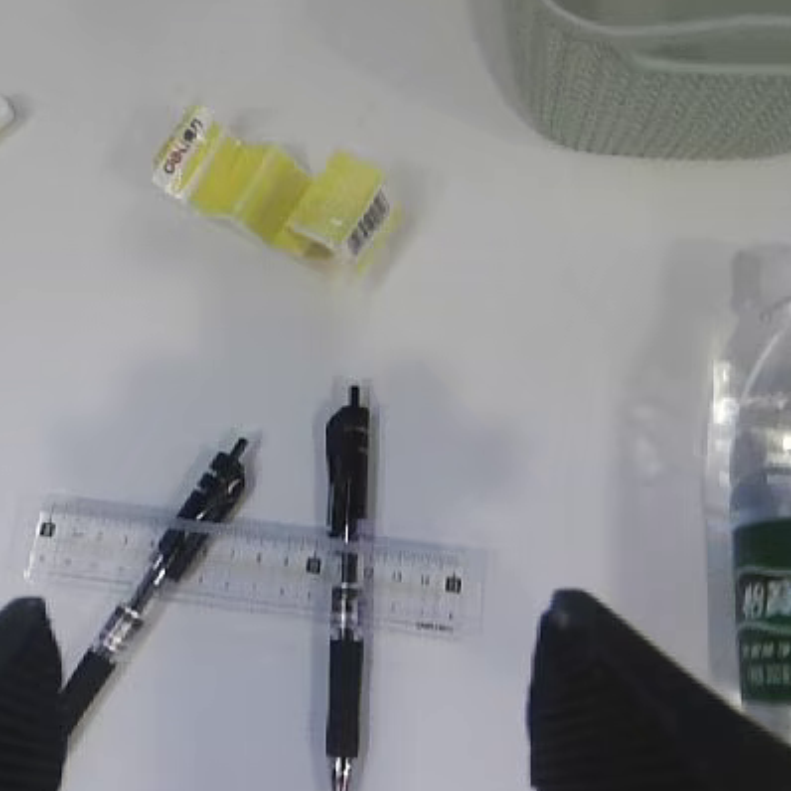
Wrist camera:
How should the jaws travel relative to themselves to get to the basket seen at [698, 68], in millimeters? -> right by 135 mm, then up by 45 mm, then forward by 227 mm
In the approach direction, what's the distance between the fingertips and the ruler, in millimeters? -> about 203 mm
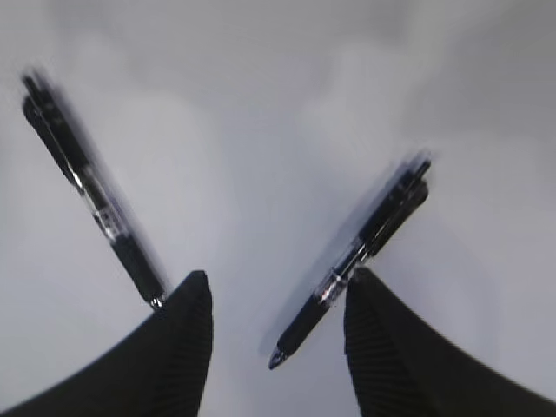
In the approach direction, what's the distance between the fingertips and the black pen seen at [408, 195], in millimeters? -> about 87 mm
